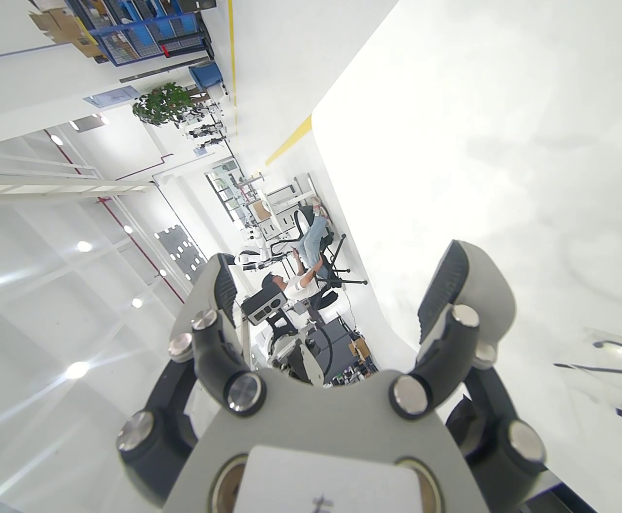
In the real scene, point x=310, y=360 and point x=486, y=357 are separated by 0.283m, point to point.
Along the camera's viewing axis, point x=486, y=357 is 0.067m out.
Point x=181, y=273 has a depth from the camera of 5.879m.
